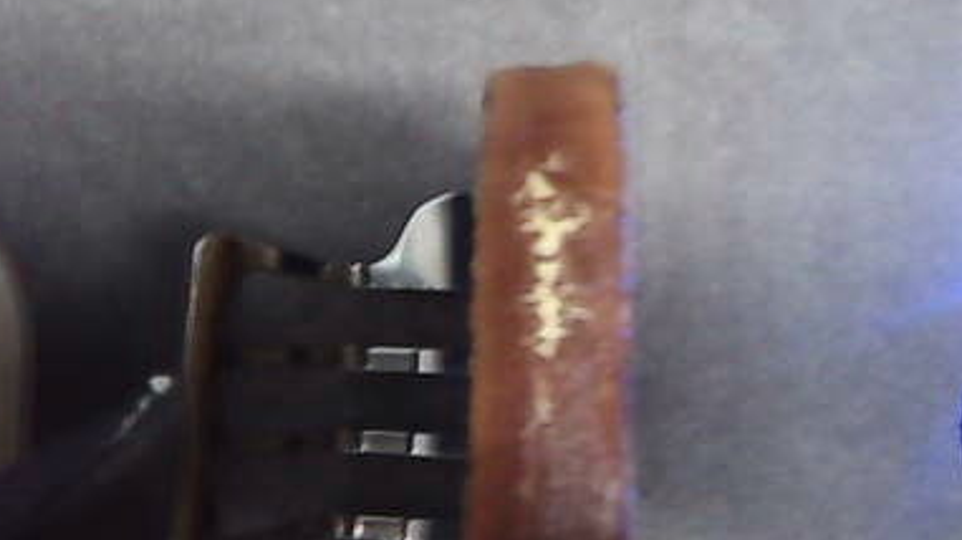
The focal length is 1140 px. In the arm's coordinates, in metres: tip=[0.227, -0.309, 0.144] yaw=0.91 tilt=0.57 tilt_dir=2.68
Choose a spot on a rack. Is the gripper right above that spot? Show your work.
Rack: at (301, 460)
Where the gripper would land: (583, 414)
Gap right in the image ≈ -0.081 m
Gap up in the image ≈ -0.010 m
Image right, in the arm's axes = (cos(yaw), sin(yaw)) = (cos(0.91), sin(0.91)) = (0.614, 0.790)
Image up, in the arm's axes = (-sin(yaw), cos(yaw)) = (-0.790, 0.614)
Move = gap right × image right + gap up × image up = -0.081 × (0.614, 0.790) + (-0.010) × (-0.790, 0.614) = (-0.042, -0.070) m
Target = tip + move = (0.227, -0.309) + (-0.042, -0.070) = (0.185, -0.379) m
Length of the move = √((-0.042)² + (-0.070)²) = 0.082 m
Lined up (within 0.02 m)? 0.082 ≥ 0.02, so no
